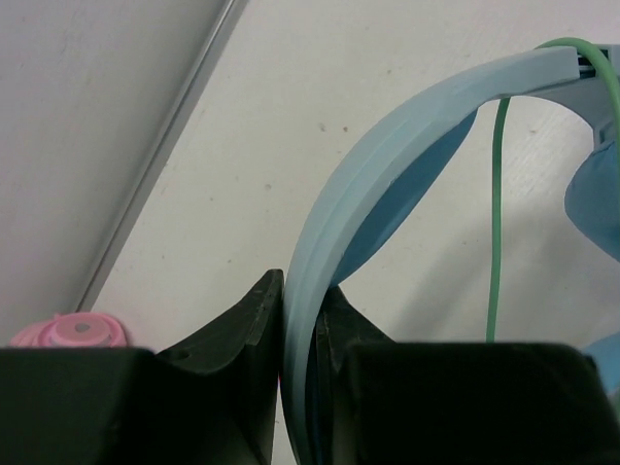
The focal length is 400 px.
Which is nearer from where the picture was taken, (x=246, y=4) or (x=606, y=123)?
(x=606, y=123)

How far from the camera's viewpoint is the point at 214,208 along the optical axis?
0.493 m

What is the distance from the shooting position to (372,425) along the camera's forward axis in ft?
0.099

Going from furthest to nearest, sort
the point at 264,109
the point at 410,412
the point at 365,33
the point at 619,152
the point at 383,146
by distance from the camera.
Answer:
the point at 264,109
the point at 365,33
the point at 619,152
the point at 383,146
the point at 410,412

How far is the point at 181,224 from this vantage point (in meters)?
0.516

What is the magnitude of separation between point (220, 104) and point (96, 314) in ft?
1.082

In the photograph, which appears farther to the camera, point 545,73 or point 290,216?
point 290,216

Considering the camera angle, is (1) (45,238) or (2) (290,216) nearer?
(2) (290,216)

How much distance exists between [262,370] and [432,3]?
0.406 meters

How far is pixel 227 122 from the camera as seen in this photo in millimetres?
493

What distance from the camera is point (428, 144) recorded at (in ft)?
0.318

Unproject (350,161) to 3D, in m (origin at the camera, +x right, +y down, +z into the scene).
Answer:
(0.011, -0.019, 0.106)

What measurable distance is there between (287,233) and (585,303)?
0.921 ft

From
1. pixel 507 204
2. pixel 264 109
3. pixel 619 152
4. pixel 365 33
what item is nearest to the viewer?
pixel 619 152

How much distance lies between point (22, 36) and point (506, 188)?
494mm

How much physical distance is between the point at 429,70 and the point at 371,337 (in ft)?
1.178

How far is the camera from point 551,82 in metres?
0.102

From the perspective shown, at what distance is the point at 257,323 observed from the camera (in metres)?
0.094

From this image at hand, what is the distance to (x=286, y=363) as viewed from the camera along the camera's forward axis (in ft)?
0.342

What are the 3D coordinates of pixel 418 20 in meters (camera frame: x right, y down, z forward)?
(0.106, -0.208, 0.387)

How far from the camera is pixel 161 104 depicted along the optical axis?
55.8 centimetres

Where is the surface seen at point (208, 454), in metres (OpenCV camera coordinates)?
(-0.015, 0.032, 0.058)

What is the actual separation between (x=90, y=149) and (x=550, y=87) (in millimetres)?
549
